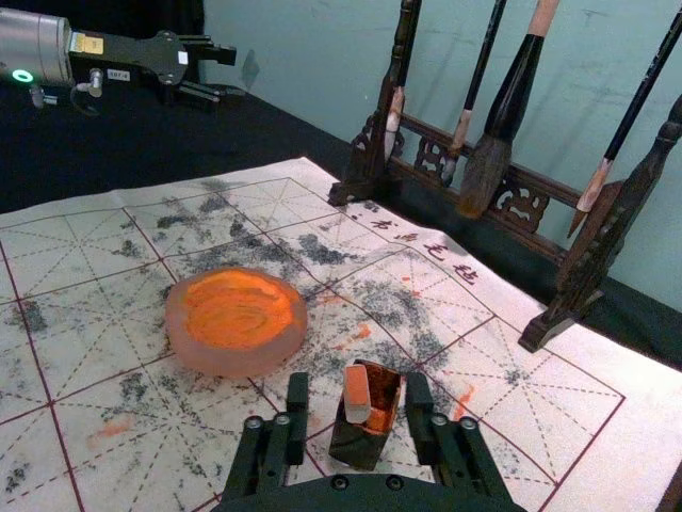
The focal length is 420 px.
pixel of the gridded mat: (x=91, y=357)
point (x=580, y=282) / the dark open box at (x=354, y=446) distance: 20.7 cm
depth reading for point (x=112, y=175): 46.0 cm
